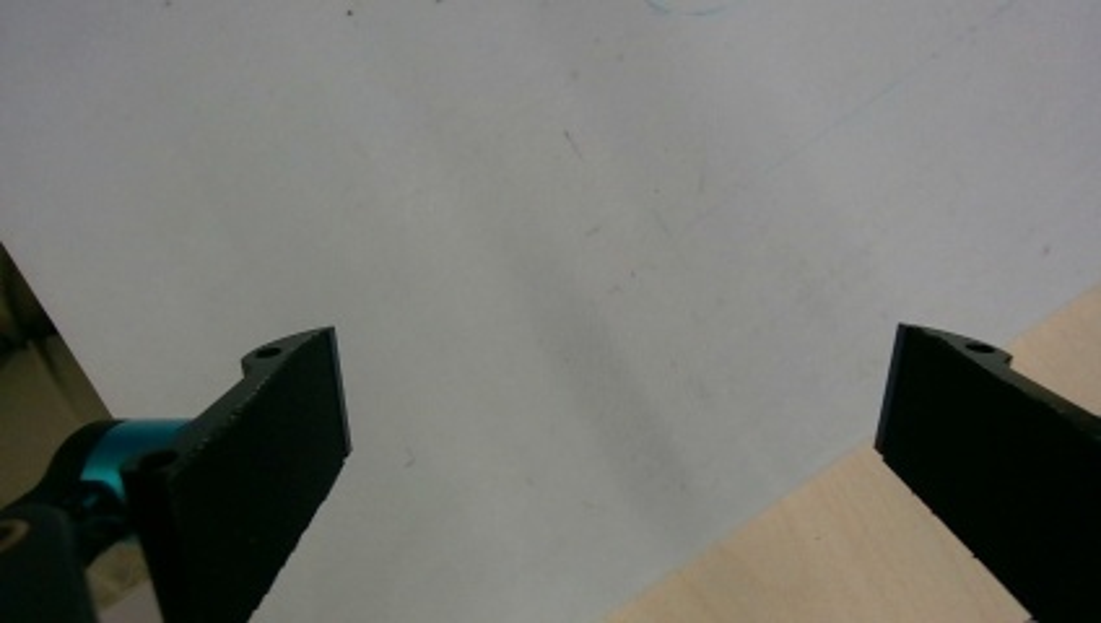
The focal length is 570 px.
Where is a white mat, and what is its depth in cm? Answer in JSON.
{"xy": [544, 195], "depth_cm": 25.0}
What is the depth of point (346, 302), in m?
0.249
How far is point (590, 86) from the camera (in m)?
0.251
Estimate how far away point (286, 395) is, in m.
0.081
